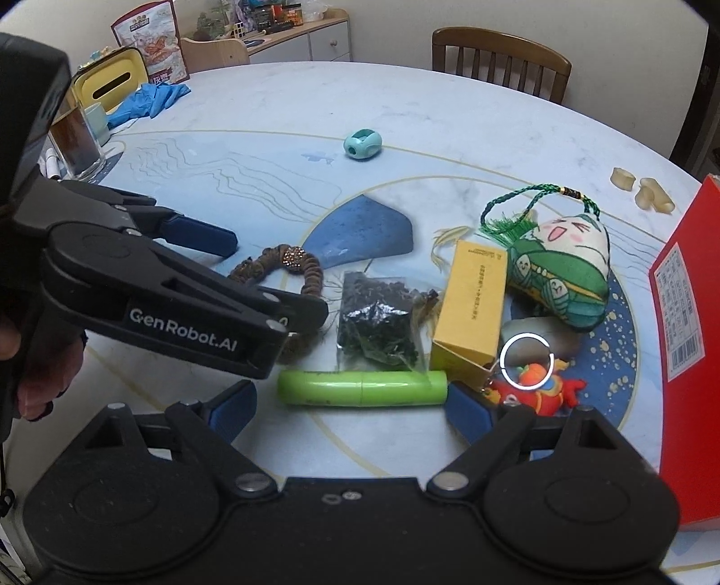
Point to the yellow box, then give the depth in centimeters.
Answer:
(470, 310), 15.5 centimeters

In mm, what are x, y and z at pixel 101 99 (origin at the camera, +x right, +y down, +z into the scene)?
(-517, -428, 439)

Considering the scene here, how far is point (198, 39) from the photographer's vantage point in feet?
2.062

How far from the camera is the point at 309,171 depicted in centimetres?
28.5

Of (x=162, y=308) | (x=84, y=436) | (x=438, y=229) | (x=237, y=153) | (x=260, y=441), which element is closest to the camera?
(x=84, y=436)

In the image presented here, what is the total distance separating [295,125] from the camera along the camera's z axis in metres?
0.348

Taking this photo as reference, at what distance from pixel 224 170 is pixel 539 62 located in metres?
1.035

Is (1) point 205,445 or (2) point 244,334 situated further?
(2) point 244,334

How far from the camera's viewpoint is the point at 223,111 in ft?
1.337

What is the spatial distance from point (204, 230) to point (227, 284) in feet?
0.364

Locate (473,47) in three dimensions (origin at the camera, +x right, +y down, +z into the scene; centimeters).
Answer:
(38.1, -82.7, 77.9)

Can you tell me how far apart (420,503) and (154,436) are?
2.82 inches

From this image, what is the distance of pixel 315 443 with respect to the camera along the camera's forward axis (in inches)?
6.11

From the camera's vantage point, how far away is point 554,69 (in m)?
0.697

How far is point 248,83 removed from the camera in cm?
47.9

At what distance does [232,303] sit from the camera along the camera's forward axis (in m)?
0.110

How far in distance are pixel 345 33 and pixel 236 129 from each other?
0.951m

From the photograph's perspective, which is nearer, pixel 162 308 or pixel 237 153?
pixel 162 308
